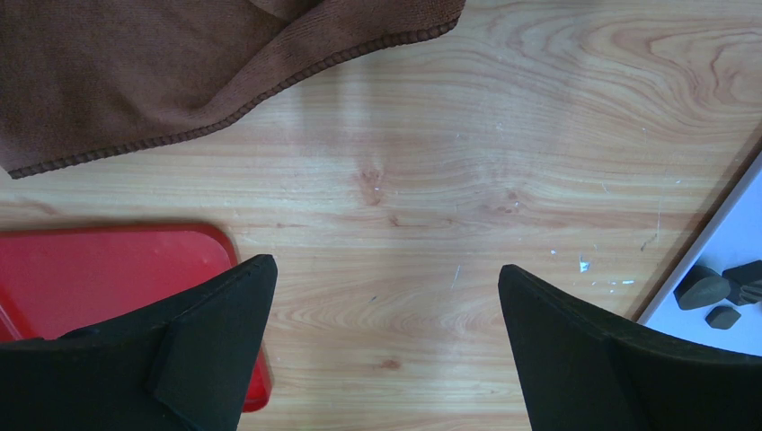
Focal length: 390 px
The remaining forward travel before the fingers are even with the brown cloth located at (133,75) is 10.6 cm.
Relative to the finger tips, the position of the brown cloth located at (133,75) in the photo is higher.
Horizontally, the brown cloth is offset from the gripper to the left.
